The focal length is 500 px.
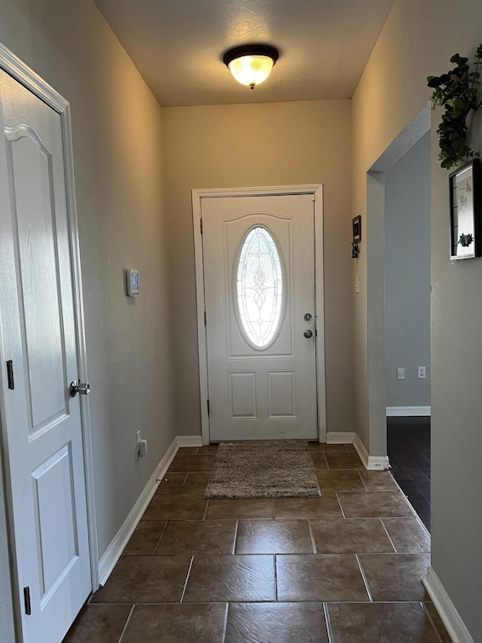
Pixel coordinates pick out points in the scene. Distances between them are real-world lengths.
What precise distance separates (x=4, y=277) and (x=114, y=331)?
1110 mm

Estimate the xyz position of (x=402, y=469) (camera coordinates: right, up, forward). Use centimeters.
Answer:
(118, -108, 363)

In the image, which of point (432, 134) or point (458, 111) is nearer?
point (458, 111)

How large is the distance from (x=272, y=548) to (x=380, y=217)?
2.28m

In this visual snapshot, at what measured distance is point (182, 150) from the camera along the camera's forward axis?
13.8ft

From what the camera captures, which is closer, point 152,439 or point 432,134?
point 432,134

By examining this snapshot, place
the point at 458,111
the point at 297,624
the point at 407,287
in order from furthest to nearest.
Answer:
the point at 407,287 > the point at 297,624 > the point at 458,111

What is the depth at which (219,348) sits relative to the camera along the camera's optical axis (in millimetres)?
4340

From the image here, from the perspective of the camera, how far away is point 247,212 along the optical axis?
13.9 ft

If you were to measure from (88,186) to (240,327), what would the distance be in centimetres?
215

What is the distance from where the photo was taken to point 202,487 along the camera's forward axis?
3.44m

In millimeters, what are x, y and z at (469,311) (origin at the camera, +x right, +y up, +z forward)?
(799, 34, 1751)

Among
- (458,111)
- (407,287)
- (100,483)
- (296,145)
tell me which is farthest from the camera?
(407,287)

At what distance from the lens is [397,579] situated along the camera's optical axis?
227cm

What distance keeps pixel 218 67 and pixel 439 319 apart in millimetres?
2387

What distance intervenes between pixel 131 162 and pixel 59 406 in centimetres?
179

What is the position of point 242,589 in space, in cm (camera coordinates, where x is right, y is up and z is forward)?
(1, -122, 225)

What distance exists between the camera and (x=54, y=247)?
2.01 metres

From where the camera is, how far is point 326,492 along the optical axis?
3.29 m

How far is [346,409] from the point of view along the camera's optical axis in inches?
169

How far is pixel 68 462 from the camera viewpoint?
208 cm

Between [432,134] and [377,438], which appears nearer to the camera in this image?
[432,134]

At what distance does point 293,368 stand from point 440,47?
2768mm
